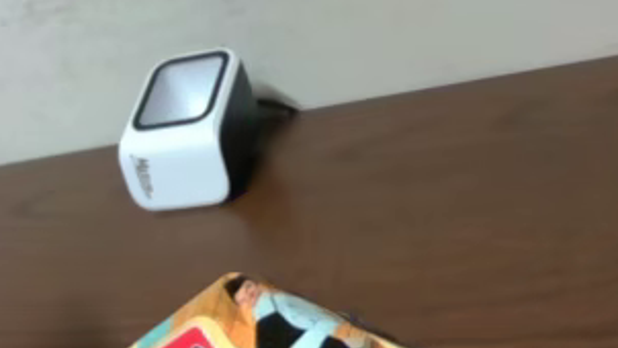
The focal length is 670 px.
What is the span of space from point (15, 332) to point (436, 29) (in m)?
0.40

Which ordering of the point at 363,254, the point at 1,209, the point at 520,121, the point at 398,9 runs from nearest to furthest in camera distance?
1. the point at 363,254
2. the point at 520,121
3. the point at 398,9
4. the point at 1,209

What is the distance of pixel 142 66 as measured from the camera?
2.147ft

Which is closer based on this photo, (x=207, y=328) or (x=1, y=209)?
(x=207, y=328)

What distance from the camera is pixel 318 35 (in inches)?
23.61

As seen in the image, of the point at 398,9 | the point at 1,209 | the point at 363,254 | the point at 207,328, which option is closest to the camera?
the point at 207,328

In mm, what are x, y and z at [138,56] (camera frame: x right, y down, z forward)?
(-159, -111, 650)

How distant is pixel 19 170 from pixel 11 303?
0.853 ft

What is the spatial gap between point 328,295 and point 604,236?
0.16 m

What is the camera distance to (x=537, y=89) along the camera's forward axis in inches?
20.84

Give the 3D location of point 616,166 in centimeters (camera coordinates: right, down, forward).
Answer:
(19.7, -0.5, 40.6)

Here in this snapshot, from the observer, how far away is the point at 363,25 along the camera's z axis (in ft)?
1.92

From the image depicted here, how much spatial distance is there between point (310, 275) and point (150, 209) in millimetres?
190

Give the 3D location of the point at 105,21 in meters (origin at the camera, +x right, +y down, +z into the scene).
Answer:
(-0.185, -0.140, 0.639)

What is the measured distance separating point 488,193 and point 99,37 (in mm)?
409

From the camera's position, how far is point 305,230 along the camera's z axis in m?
0.45

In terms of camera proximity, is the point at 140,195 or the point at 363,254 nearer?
the point at 363,254

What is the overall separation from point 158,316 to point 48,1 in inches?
14.33

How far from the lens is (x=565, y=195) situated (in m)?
0.40

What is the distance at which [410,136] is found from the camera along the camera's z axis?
525 millimetres

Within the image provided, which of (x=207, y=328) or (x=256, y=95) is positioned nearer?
(x=207, y=328)

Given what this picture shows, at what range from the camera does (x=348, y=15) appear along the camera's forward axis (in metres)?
0.58

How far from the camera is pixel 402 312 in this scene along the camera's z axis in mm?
352
